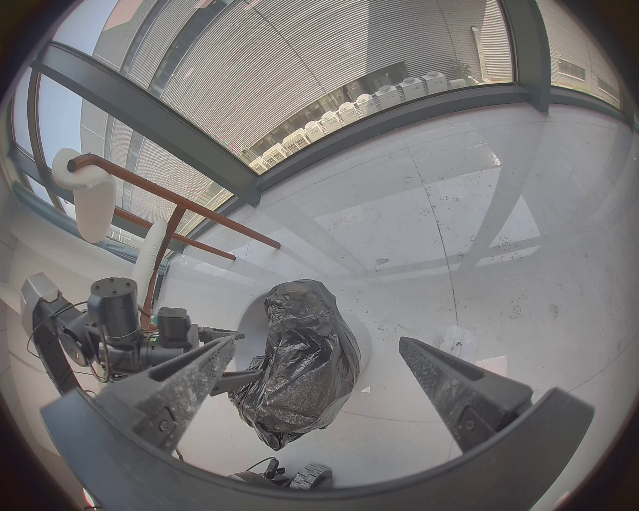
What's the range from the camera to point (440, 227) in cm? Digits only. 39.6
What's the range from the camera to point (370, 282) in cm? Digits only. 45.0
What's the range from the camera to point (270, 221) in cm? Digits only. 80.8
